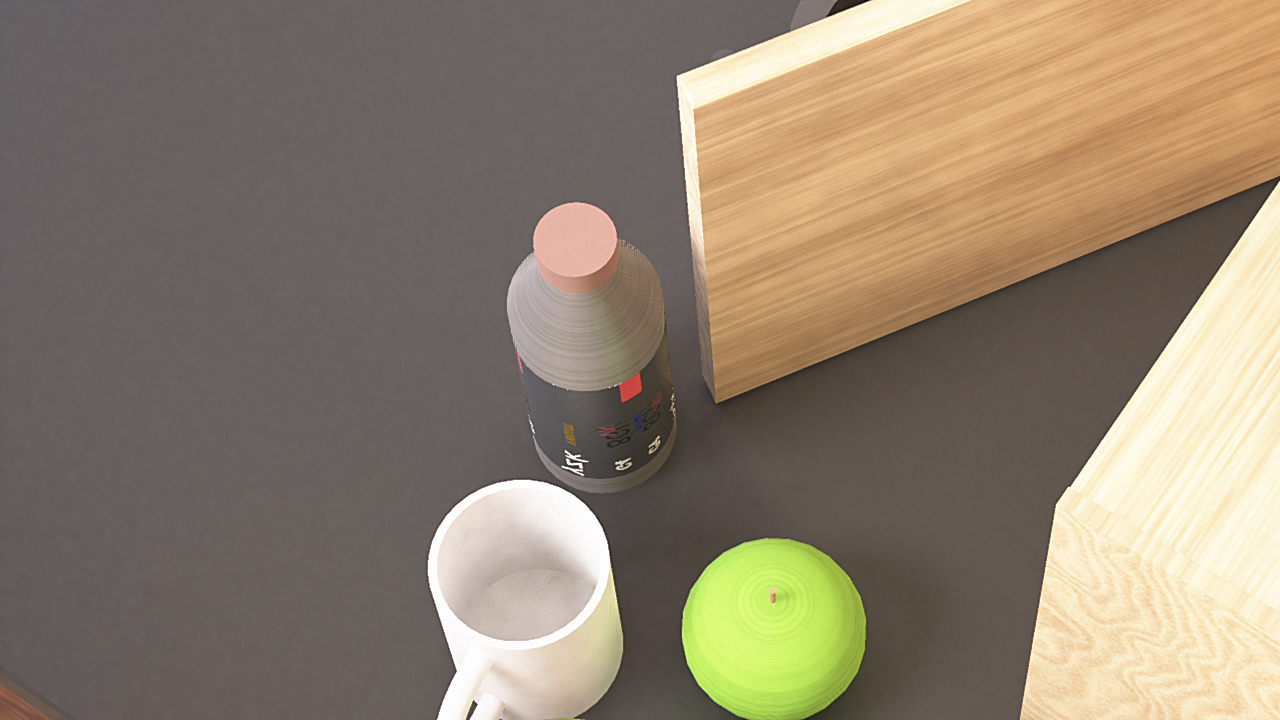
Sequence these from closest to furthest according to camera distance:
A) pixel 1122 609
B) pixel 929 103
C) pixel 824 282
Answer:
pixel 1122 609 → pixel 929 103 → pixel 824 282

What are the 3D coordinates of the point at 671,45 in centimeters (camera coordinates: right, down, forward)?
(1.4, -13.5, 135.1)

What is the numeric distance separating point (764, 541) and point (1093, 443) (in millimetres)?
154

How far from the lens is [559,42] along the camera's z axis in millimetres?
1354

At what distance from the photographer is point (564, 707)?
1.210 metres

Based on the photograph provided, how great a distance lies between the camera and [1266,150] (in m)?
1.277

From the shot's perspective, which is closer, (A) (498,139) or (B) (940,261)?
(B) (940,261)

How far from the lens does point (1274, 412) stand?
3.276 feet

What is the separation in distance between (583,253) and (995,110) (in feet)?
0.528

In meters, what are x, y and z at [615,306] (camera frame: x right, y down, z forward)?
(-0.009, -0.019, 1.146)

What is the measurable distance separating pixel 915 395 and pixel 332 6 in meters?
0.312

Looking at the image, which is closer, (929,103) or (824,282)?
(929,103)

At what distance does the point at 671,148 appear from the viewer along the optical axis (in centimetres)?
132.9

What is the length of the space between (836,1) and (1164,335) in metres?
0.192

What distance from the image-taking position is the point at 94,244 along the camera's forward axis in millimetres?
1325

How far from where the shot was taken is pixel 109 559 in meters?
1.263

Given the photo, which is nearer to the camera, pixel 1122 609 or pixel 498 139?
pixel 1122 609

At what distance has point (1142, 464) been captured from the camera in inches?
39.11

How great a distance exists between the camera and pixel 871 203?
117.4cm

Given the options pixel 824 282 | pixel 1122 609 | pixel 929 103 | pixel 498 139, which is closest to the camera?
pixel 1122 609

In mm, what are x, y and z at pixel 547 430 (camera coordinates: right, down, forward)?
(-36, 27, 1225)

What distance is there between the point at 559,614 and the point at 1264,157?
0.342 m

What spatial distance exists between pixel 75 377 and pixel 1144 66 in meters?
0.455
